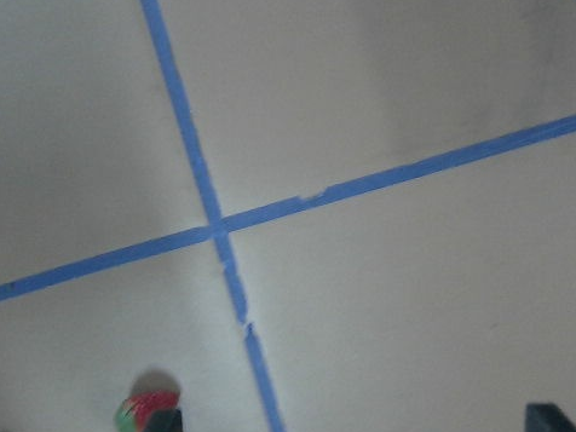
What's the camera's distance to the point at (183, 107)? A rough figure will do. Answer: 0.34m
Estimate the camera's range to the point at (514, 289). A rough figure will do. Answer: 0.35m
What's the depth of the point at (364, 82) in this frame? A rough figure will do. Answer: 0.33m
